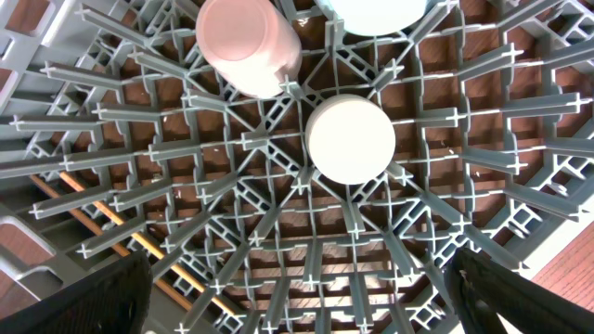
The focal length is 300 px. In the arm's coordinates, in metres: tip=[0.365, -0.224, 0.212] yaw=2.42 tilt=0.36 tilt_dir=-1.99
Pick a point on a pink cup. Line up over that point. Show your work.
Pink cup: at (246, 36)
Spot straight below the gripper: (318, 183)
Error right in the image ≈ -0.044 m
Error up in the image ≈ 0.109 m
Image right, in the arm's axes = (cos(yaw), sin(yaw)) = (cos(2.42), sin(2.42)) = (-0.751, 0.661)
Image up, in the arm's axes = (-sin(yaw), cos(yaw)) = (-0.661, -0.751)
Move = error right · image right + error up · image up = -0.044 · (-0.751, 0.661) + 0.109 · (-0.661, -0.751) = (-0.039, -0.111) m
Target = tip + move = (0.365, -0.224) + (-0.039, -0.111) = (0.326, -0.335) m
Distance to move = √((-0.039)² + (-0.111)²) = 0.118 m
Lined up to begin with (within 0.02 m)? 0.118 ≥ 0.02, so no
